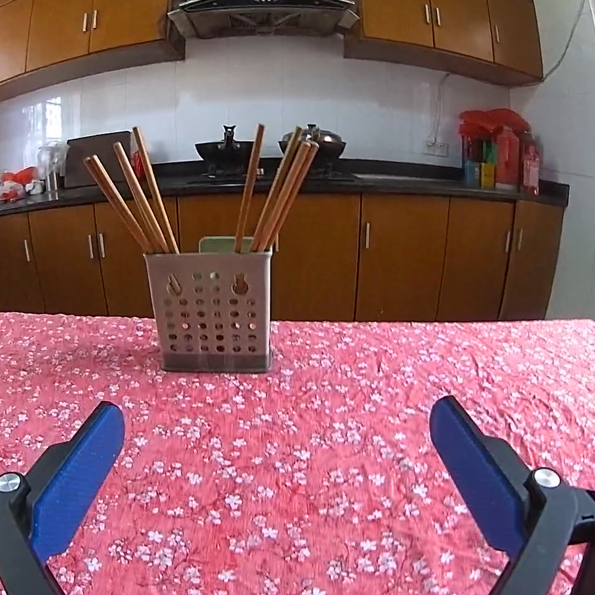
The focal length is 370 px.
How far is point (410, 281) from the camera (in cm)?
161.7
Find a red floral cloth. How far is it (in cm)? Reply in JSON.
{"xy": [277, 526], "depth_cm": 22.8}
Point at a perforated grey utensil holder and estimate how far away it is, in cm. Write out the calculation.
Pixel: (210, 300)
Opposite edges: (154, 313), (269, 312)
Size in the image = sqrt((269 - 154)**2 + (313 - 312)**2) = 115 px
Physical size ~ 12.9 cm
Distance from the camera = focal length * physical size / size in the image = 370 * 12.9 / 115 = 41.5 cm
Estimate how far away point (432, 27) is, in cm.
135.9
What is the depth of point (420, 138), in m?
1.91
